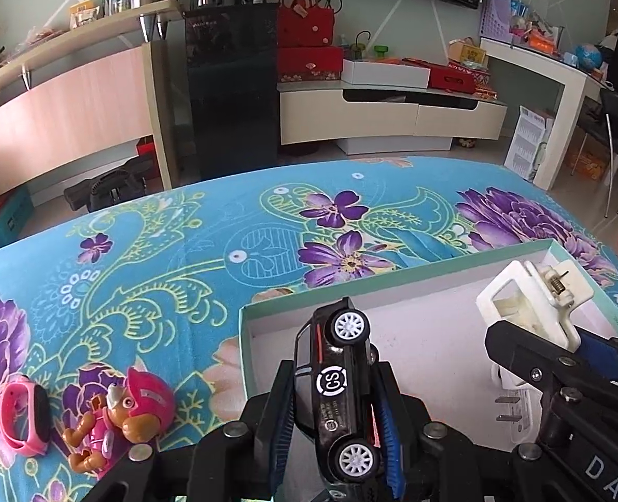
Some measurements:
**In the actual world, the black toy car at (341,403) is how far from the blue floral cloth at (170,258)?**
Best guess: 21.9 centimeters.

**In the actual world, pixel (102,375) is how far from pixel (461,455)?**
Best guess: 22.1 centimeters.

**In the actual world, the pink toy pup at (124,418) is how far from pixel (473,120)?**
Best guess: 182.5 centimeters.

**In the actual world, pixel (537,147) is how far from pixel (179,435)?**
Best guess: 182.0 centimeters.

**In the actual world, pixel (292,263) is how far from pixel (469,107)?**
Best guess: 163.6 centimeters.

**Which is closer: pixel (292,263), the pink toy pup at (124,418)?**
The closer one is the pink toy pup at (124,418).

